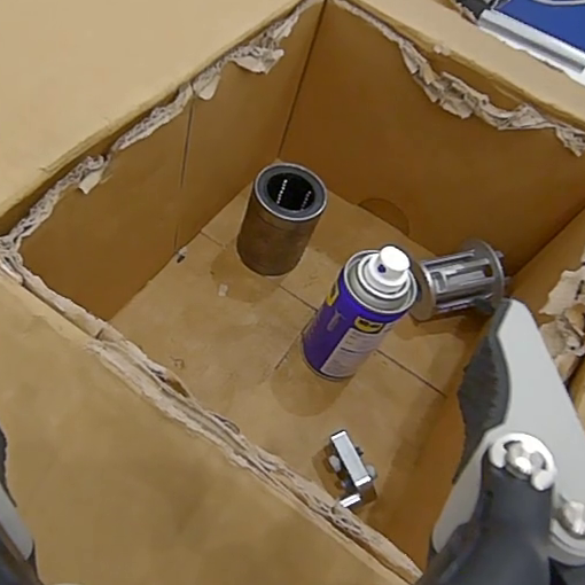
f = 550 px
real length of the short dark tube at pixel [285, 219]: 8.4 cm
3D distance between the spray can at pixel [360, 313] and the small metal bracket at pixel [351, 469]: 9.4 cm
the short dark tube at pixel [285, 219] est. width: 4.7 cm
